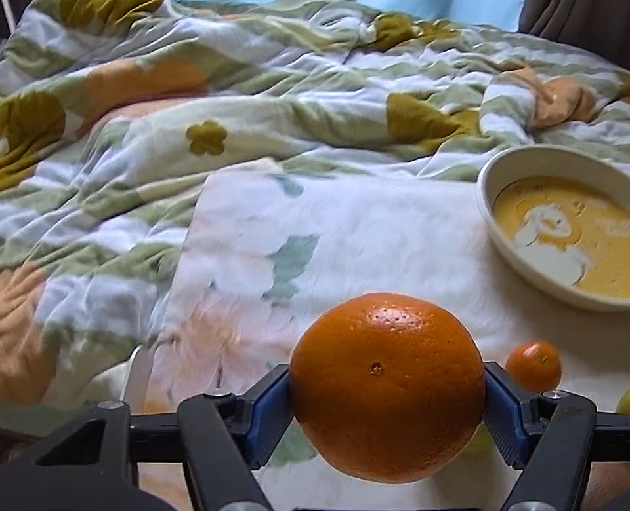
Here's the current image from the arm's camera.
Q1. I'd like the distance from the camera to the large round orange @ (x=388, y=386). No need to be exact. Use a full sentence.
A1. Relative to the camera, the large round orange @ (x=388, y=386) sits at a depth of 11 centimeters.

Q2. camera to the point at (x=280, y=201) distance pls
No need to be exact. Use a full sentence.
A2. The z-distance from the camera to the point at (x=280, y=201) is 41 centimeters.

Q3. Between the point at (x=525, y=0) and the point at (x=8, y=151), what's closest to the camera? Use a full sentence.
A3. Of the point at (x=525, y=0) and the point at (x=8, y=151), the camera is closer to the point at (x=8, y=151).

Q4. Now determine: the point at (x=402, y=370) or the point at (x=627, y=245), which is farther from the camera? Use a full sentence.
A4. When the point at (x=402, y=370) and the point at (x=627, y=245) are compared by camera distance, the farther is the point at (x=627, y=245).

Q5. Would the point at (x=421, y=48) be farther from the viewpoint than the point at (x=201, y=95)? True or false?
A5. true

